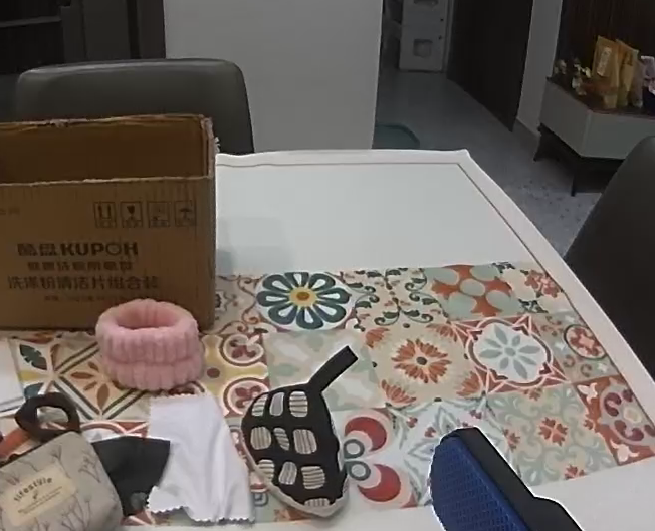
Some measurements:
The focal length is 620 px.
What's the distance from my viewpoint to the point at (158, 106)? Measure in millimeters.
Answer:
about 870 millimeters
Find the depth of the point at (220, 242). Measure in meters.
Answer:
about 0.662 meters
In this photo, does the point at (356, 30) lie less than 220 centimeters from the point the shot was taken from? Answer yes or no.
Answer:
yes
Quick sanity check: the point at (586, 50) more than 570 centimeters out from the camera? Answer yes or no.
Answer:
no
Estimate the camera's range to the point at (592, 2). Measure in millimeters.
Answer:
about 2414 millimeters
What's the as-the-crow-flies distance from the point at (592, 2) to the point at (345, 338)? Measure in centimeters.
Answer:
about 252.7 centimeters
